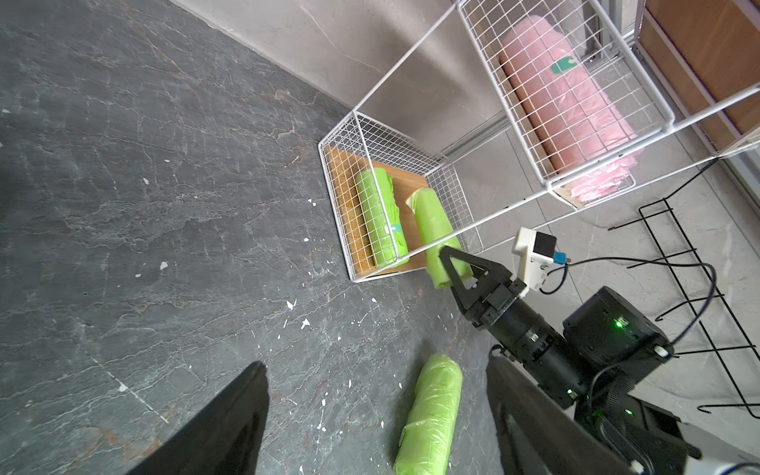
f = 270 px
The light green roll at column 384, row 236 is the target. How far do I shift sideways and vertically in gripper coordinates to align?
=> 0.006 m to the right; 0.070 m down
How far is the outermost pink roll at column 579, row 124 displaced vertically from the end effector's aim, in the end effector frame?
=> 0.062 m up
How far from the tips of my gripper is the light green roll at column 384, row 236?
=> 0.237 m
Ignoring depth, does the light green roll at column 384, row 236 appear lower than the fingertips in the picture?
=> no
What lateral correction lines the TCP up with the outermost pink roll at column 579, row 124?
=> 0.154 m to the right
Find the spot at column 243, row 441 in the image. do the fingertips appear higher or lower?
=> higher
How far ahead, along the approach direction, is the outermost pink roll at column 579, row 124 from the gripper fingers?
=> 0.153 m
